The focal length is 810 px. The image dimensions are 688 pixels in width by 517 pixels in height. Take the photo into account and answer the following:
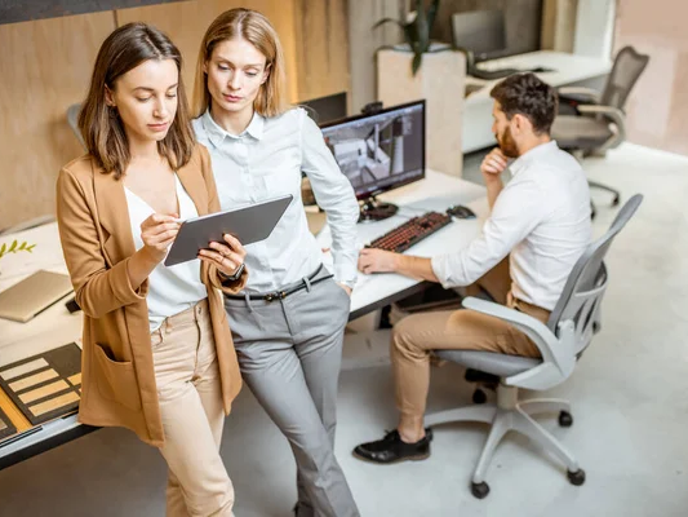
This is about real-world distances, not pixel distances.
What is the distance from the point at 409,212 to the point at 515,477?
3.45 feet

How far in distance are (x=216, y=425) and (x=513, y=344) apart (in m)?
1.03

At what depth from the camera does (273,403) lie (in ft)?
6.77

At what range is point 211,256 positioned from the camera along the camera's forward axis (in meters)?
1.71

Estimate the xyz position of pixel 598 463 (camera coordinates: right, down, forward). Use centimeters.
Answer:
(86, 70, 276)

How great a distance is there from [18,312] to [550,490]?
1779mm

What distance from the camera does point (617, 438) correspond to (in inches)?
113

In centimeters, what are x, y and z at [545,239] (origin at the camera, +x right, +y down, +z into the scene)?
(62, -6, 249)

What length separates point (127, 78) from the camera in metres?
1.61

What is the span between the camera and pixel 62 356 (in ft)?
7.12

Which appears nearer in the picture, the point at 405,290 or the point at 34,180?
the point at 405,290

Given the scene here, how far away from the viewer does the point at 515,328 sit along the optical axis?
256cm

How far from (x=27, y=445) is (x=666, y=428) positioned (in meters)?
2.17

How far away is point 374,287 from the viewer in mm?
2581

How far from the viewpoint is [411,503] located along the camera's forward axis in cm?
261

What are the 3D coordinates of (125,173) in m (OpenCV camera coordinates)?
(-0.46, -0.18, 1.69)

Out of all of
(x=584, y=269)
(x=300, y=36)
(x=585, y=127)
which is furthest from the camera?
(x=585, y=127)

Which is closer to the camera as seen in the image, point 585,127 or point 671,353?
point 671,353

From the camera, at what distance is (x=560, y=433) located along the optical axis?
9.59 ft

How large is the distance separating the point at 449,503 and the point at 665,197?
312 cm

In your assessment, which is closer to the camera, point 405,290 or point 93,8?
point 93,8

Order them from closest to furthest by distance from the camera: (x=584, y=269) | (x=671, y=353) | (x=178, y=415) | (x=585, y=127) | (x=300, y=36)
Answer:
(x=178, y=415), (x=584, y=269), (x=671, y=353), (x=300, y=36), (x=585, y=127)

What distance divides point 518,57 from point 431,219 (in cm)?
345
